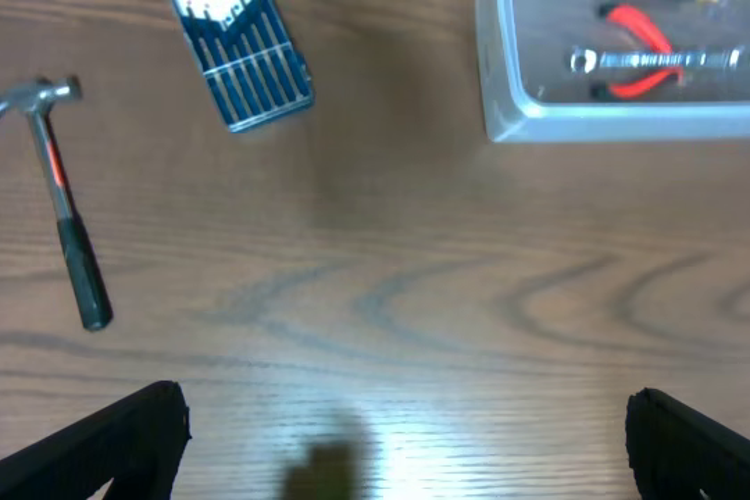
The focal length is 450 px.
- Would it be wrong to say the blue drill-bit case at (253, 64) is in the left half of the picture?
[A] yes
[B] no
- [B]
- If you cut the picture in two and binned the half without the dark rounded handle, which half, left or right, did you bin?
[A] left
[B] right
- [B]
